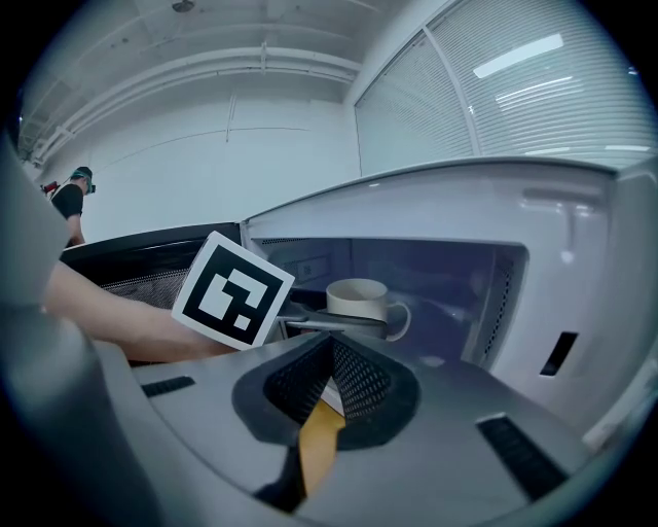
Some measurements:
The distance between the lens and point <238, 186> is 1402 mm.
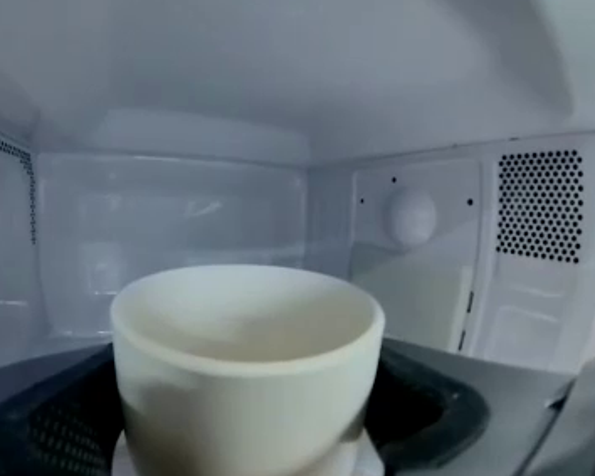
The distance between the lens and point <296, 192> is 296 mm.
